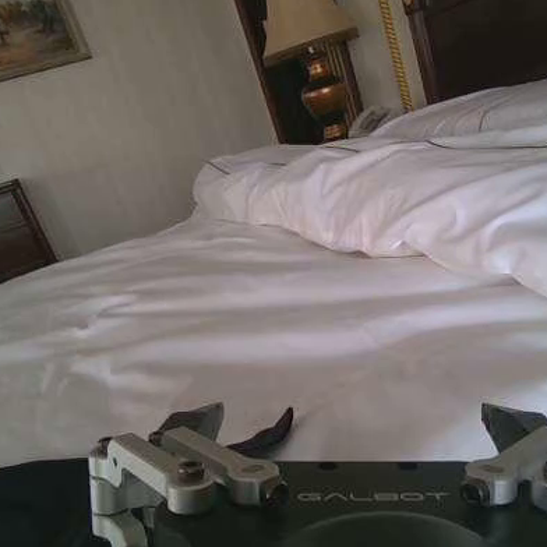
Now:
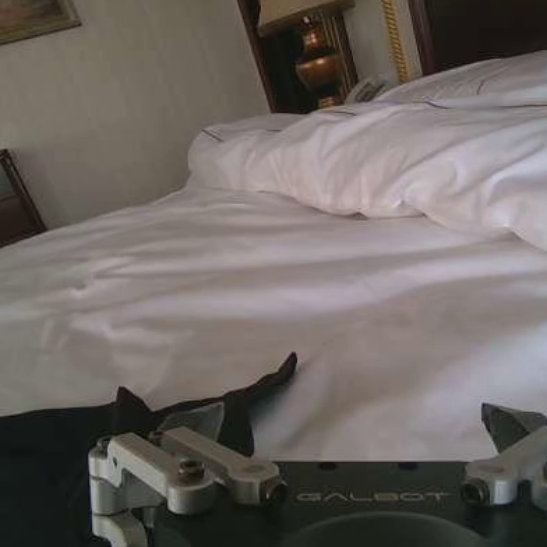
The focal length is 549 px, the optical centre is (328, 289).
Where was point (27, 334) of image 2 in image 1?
[28, 376]
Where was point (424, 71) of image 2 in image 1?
[428, 100]
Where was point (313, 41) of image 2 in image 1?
[318, 70]
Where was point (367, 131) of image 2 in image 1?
[368, 171]
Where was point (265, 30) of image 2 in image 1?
[271, 60]
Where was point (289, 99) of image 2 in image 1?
[295, 126]
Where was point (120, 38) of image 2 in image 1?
[129, 69]
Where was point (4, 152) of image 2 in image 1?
[15, 182]
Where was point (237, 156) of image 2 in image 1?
[242, 190]
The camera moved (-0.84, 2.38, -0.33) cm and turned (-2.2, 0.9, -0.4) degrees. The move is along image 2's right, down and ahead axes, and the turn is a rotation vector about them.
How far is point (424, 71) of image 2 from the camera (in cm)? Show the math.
In image 1: (428, 100)
Lens distortion: small
Without the rotation = (428, 100) rotated by (2.2, -0.9, 0.4) degrees = (422, 77)
Disparity in y = 77 - 71 = 6 px, too small to triangulate
Depth by eye ≈ 204.8 cm
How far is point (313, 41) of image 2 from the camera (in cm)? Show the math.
In image 1: (318, 70)
Lens distortion: small
Without the rotation = (318, 70) rotated by (2.2, -0.9, 0.4) degrees = (311, 45)
Disparity in y = 45 - 41 = 4 px, too small to triangulate
Depth by eye ≈ 235.2 cm
